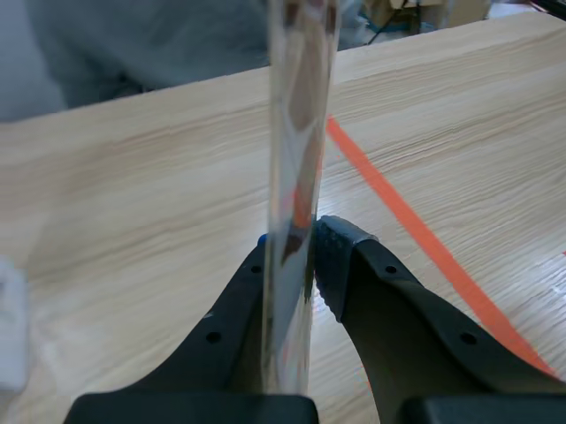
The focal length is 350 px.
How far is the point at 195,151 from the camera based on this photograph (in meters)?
0.37

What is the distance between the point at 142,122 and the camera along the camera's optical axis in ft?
1.30

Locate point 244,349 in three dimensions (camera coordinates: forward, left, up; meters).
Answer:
(0.066, 0.008, -0.025)

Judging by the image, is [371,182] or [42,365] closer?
[42,365]

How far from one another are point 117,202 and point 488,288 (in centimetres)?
33.8

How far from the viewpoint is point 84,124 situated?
0.39 metres

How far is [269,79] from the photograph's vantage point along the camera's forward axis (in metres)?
0.46

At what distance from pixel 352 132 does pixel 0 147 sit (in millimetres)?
380

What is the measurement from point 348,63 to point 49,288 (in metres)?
0.45

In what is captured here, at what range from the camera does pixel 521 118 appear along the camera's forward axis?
0.43 m

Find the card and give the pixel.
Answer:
[297,133]

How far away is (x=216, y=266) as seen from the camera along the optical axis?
290 mm

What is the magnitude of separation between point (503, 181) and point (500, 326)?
169 mm

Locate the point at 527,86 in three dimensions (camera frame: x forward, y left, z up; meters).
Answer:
(0.477, -0.335, 0.185)

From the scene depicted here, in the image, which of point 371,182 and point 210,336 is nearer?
point 210,336

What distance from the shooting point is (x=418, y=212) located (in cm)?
33.4

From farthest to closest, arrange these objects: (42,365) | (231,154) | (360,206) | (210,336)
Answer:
1. (231,154)
2. (360,206)
3. (42,365)
4. (210,336)

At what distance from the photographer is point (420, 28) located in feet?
6.83
